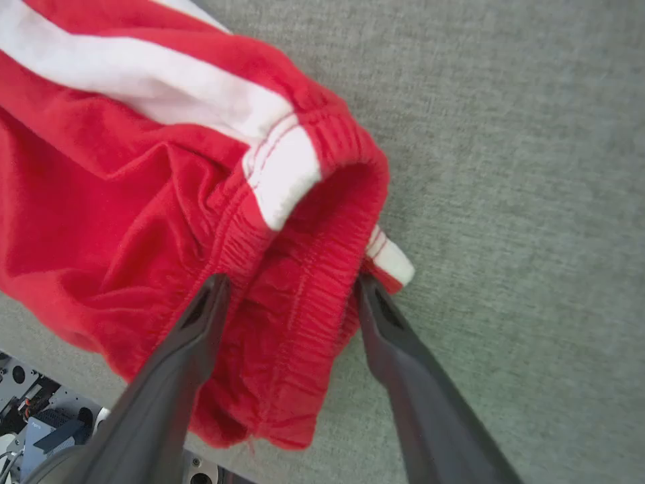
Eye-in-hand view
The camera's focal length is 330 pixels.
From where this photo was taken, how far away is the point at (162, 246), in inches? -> 4.5 in
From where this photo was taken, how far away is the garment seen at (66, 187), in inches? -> 4.9 in
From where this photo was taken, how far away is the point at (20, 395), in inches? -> 15.9 in
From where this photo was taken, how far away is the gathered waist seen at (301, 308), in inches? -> 4.1 in
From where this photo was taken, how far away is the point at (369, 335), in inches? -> 3.5 in
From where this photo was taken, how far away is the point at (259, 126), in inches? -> 3.7 in
